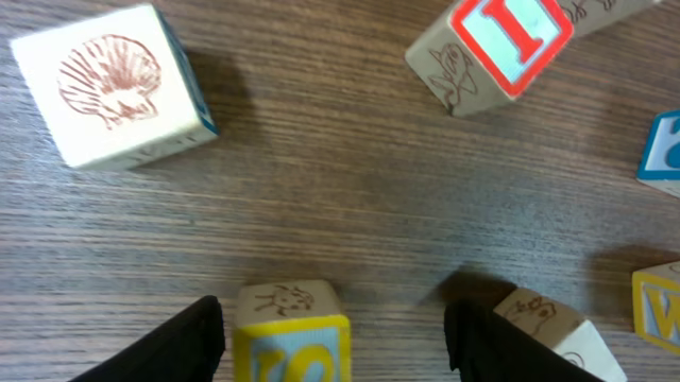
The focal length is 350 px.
Looking through the camera, which side of the yellow cube at [657, 279] does the small wooden cube at [291, 325] not sit on, right or left?
(A) right
(B) left
Answer: (A)
With two side-by-side cameras at this spot, which would have the smaller pixel offset between views: the small wooden cube at [291, 325] or the yellow cube at [657, 279]?
(A) the small wooden cube
(B) the yellow cube
Answer: (B)
If you nudge a selection box from the yellow cube at [657, 279] to the small wooden cube at [291, 325] on this image using arrow keys, do you press right or left?
(A) right
(B) left
Answer: (B)
